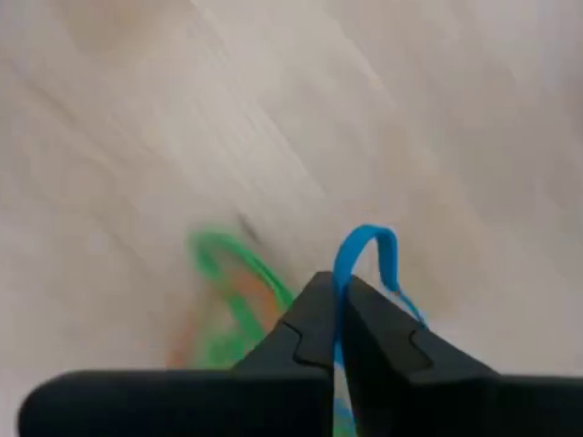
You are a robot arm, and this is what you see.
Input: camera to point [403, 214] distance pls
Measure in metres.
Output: Maybe 0.161m.
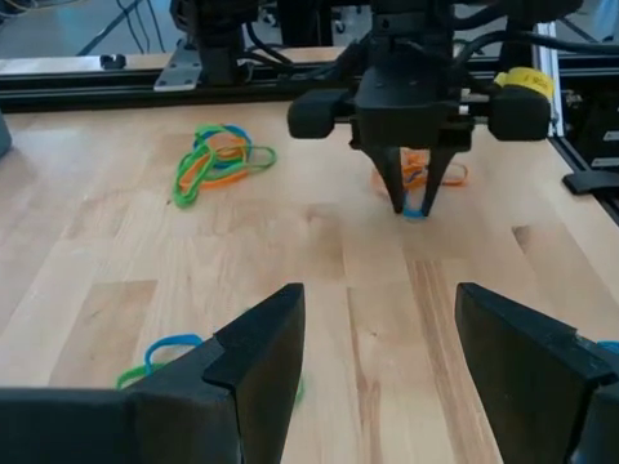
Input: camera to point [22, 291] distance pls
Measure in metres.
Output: Maybe 0.319m.
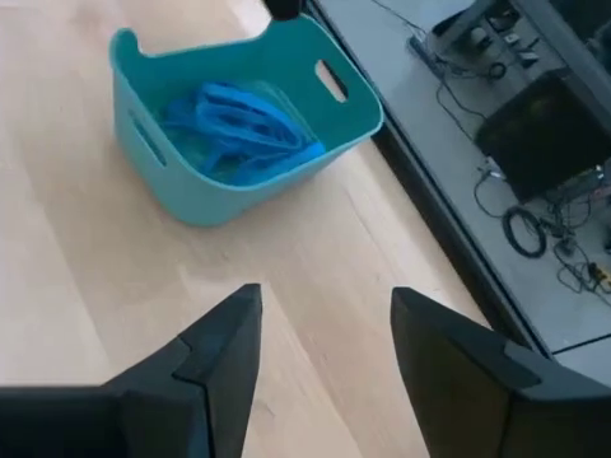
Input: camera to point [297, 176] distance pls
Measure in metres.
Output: Maybe 0.231m.
